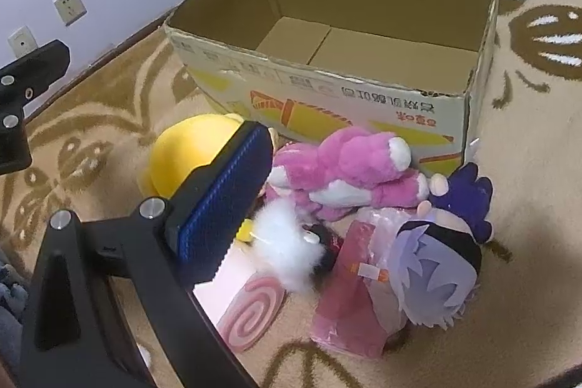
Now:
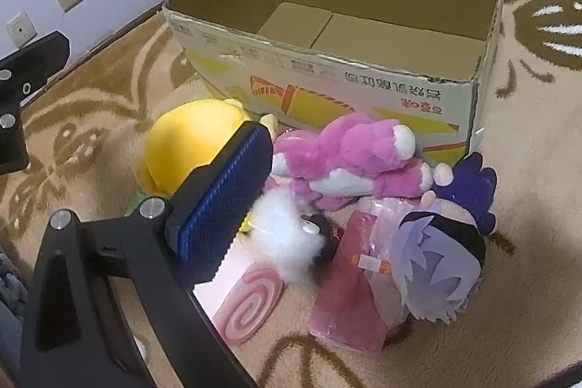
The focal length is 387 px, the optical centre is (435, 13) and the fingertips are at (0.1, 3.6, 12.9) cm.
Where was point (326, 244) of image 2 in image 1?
[326, 253]
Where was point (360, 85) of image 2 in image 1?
[356, 99]
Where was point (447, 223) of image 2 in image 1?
[442, 232]
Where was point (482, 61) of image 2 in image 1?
[475, 74]
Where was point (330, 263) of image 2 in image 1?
[330, 271]
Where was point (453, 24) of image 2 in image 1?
[448, 37]
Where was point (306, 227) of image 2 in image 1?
[306, 236]
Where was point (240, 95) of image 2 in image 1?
[241, 109]
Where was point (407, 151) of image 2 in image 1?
[402, 162]
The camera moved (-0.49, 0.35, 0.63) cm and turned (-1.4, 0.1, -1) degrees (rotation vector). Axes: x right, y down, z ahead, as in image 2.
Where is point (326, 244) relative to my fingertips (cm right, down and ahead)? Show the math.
Match in image 1: (326, 253)
Lens distortion: too large to triangulate
Estimated depth ~ 19.6 cm
Right of the camera ~ -6.6 cm
Down from the camera ~ 13.9 cm
From the fingertips = (right, down, depth) - fingertips = (-6.6, 13.9, 19.6) - (0.1, 3.6, 12.9) = (-6.7, 10.3, 6.7) cm
If I closed now, would that point be between the fingertips? no
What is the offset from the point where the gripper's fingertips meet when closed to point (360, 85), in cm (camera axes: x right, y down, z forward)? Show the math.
Match in image 1: (356, 99)
Lens distortion: small
Corrected for the turn = (356, 99) rotated by (1.4, -0.1, 1) degrees = (354, 88)
Disparity in x = 354 - 360 = -6 px, too small to triangulate
Estimated depth ~ 22.2 cm
Right of the camera = (x - centre x) * depth / focal length = (360 - 435) * 22.2 / 387 = -4.3 cm
Down from the camera = (y - centre y) * depth / focal length = (85 - 13) * 22.2 / 387 = 4.1 cm
From the fingertips = (right, down, depth) - fingertips = (-4.3, 4.1, 22.2) - (0.1, 3.6, 12.9) = (-4.4, 0.5, 9.3) cm
If I closed now, would that point be between the fingertips? no
